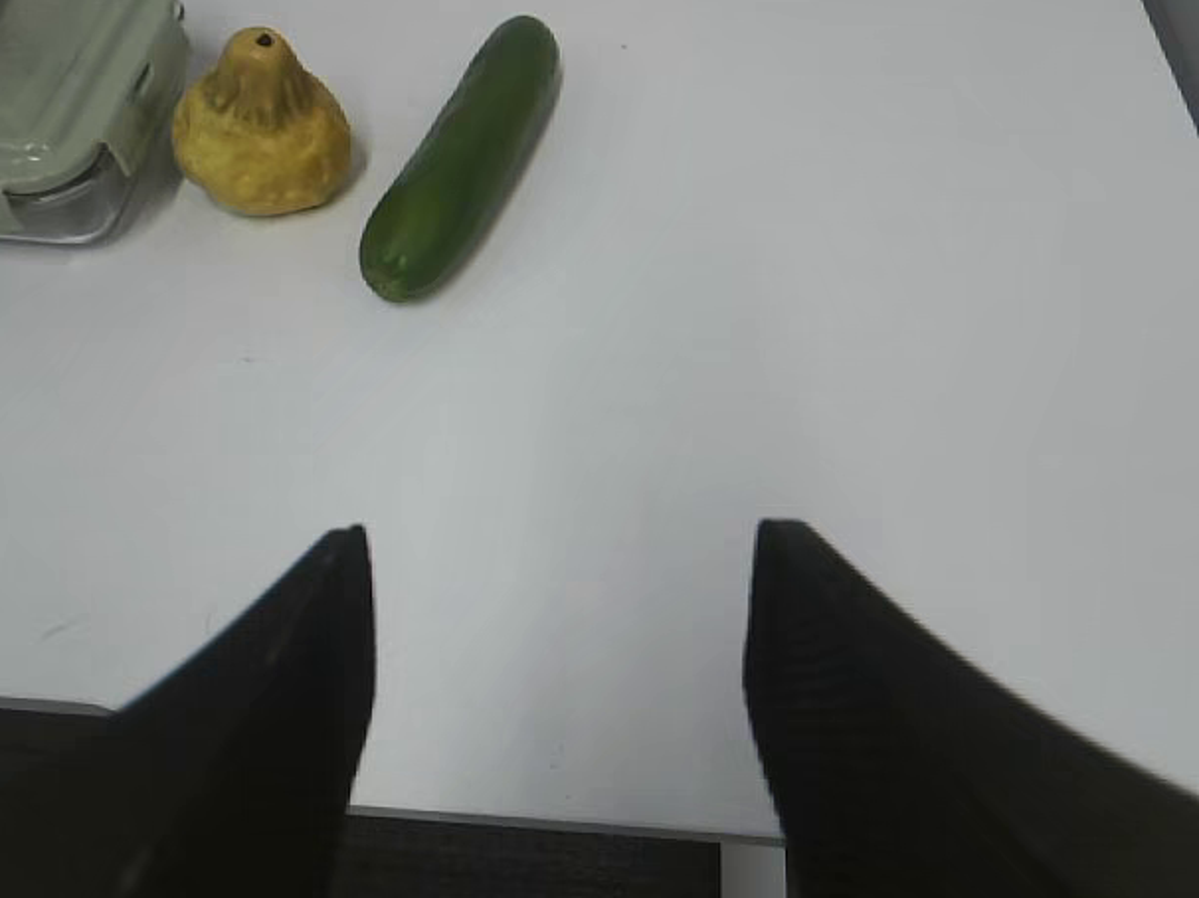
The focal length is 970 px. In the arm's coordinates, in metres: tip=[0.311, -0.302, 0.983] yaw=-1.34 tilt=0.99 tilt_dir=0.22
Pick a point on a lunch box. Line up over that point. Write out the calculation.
Lunch box: at (42, 95)
Spot straight below the gripper: (531, 840)
Offset right in the image ≈ -0.199 m
Offset up in the image ≈ 0.271 m
Image right, in the arm's axes = (cos(yaw), sin(yaw)) = (cos(-1.34), sin(-1.34)) = (0.229, -0.973)
Image up, in the arm's axes = (-sin(yaw), cos(yaw)) = (0.973, 0.229)
Move = offset right × image right + offset up × image up = -0.199 × (0.229, -0.973) + 0.271 × (0.973, 0.229) = (0.218, 0.256) m
Target = tip + move = (0.311, -0.302) + (0.218, 0.256) = (0.529, -0.046) m
Distance to move = √(0.218² + 0.256²) = 0.336 m
Lined up already (within 0.02 m)? 0.336 ≥ 0.02, so no
